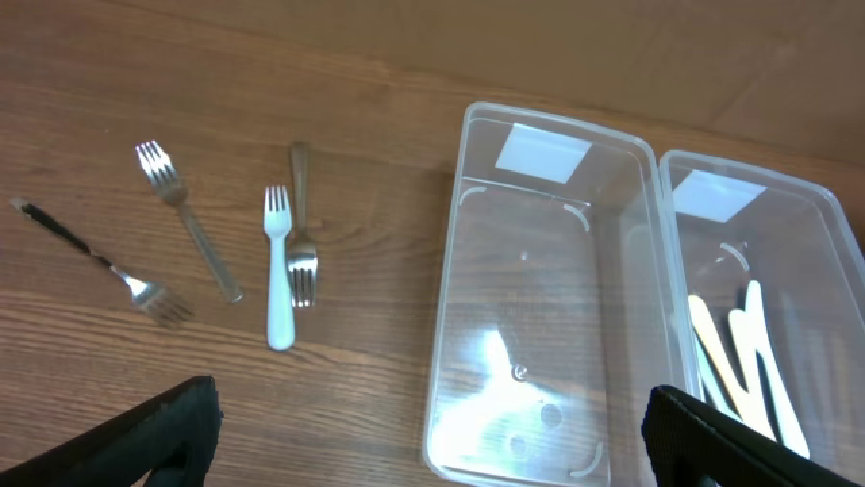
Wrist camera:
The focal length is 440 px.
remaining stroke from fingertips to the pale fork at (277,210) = 32.3 cm
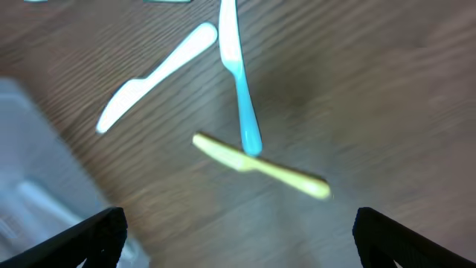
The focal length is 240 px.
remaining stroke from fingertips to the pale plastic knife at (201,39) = 19.6 cm
